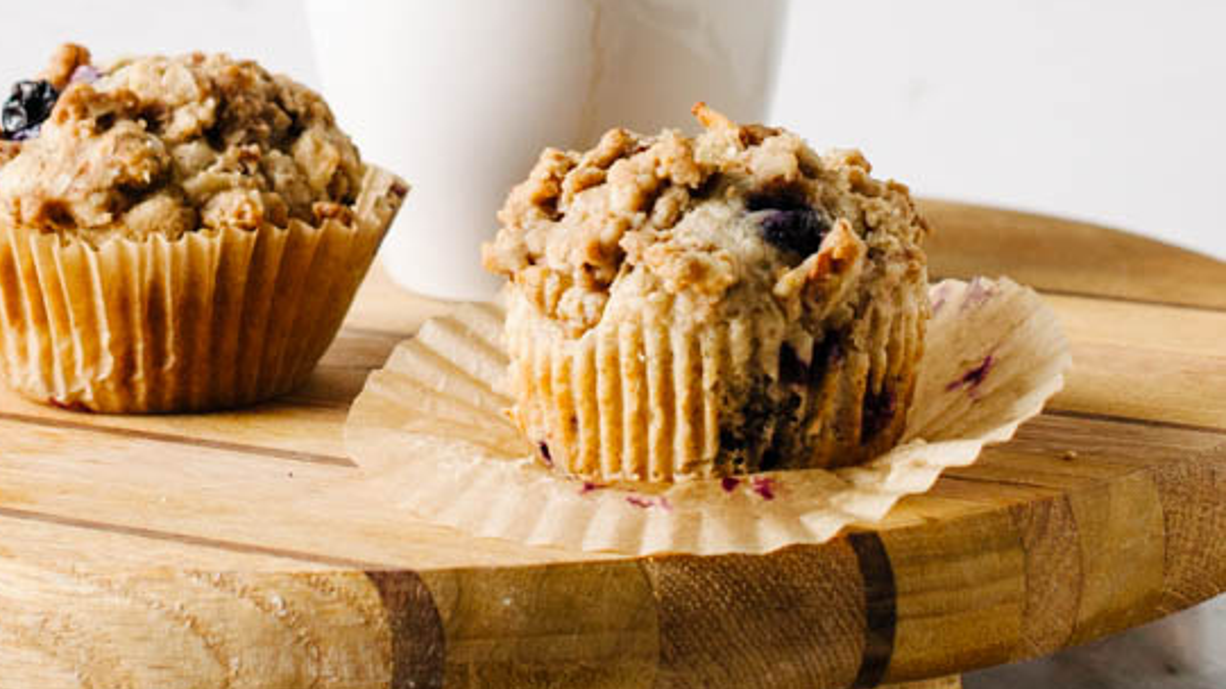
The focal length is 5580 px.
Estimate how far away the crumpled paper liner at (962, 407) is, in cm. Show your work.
Opposite edges: (343, 434), (1059, 393)
Real size: about 10.1 cm
Size in the image = sqrt((1059 - 343)^2 + (434 - 393)^2) = 717 px
Distance = focal length * real size / size in the image = 5580 * 10.1 / 717 = 78.6 cm
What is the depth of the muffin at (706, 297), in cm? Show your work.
Opposite edges: (484, 263), (928, 266)
Real size: about 6.2 cm
Size in the image = sqrt((928 - 484)^2 + (266 - 263)^2) = 444 px
Distance = focal length * real size / size in the image = 5580 * 6.2 / 444 = 77.9 cm
